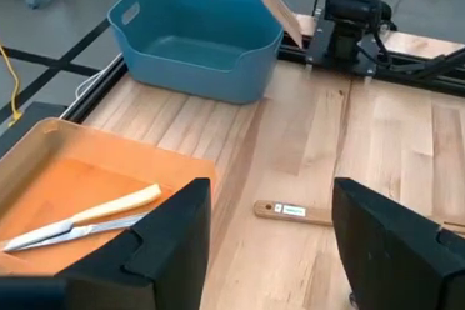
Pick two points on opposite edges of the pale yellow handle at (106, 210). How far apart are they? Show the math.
True size ≈ 11.1 cm
Edge pixels: (73, 223), (161, 190)
Size in the image = √((161 − 73)² + (223 − 190)²) = 94 px
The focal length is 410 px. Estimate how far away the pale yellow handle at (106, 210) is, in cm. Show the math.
Depth = focal length × true size ÷ size in the image = 410 × 11.1 ÷ 94 = 48.4 cm
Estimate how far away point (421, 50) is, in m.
0.802
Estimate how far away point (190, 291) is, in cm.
8.0
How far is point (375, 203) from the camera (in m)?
0.088
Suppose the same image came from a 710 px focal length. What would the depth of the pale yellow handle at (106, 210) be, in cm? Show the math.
Depth = focal length × true size ÷ size in the image = 710 × 11.1 ÷ 94 = 83.8 cm
